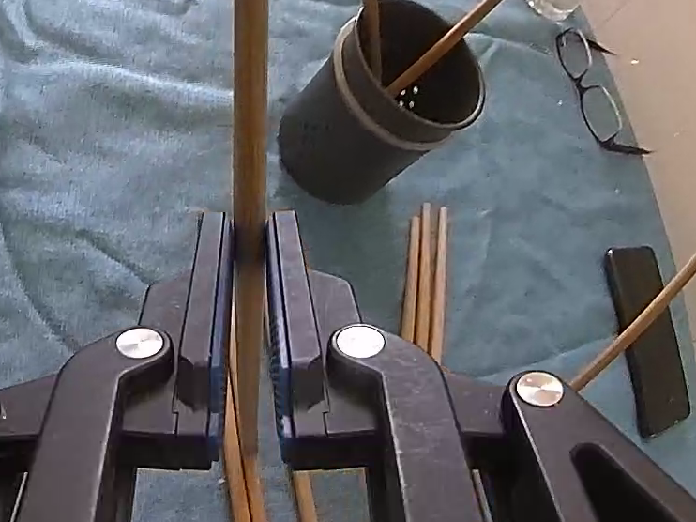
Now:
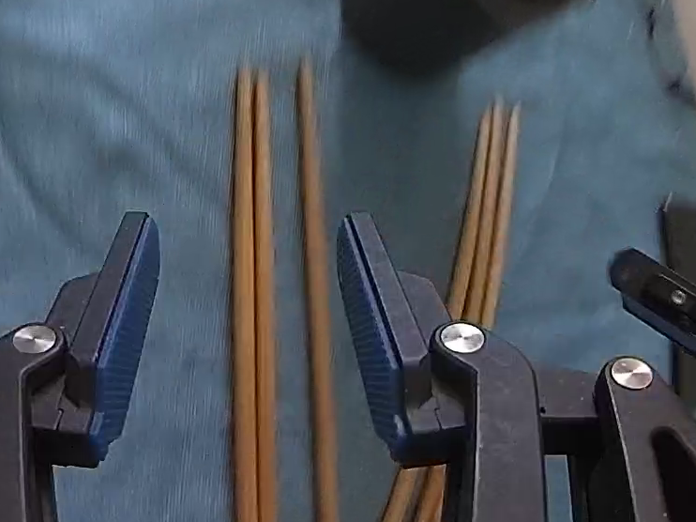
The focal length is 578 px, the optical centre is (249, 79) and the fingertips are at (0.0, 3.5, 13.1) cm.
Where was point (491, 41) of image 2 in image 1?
[410, 161]
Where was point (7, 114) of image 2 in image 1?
[26, 271]
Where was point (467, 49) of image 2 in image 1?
[389, 173]
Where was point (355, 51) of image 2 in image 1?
[294, 189]
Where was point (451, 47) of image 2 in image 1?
[373, 175]
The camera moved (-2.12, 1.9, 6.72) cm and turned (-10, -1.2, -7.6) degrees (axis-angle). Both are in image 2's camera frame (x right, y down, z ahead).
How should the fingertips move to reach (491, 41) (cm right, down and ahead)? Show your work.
Match in image 1: (410, 161)
Lens distortion: too large to triangulate
Depth by eye ~ 23.3 cm
Right of the camera ~ 10.4 cm
Down from the camera ~ -1.6 cm
From the fingertips = (right, down, depth) - fingertips = (10.4, -1.6, 23.3) - (0.0, 3.5, 13.1) = (10.4, -5.1, 10.2) cm
Between the fingers? no
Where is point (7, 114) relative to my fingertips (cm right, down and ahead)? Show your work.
Match in image 1: (26, 271)
Lens distortion: too large to triangulate
Depth by eye ~ 19.6 cm
Right of the camera ~ -8.7 cm
Down from the camera ~ 1.2 cm
From the fingertips = (right, down, depth) - fingertips = (-8.7, 1.2, 19.6) - (0.0, 3.5, 13.1) = (-8.7, -2.3, 6.5) cm
Between the fingers? no
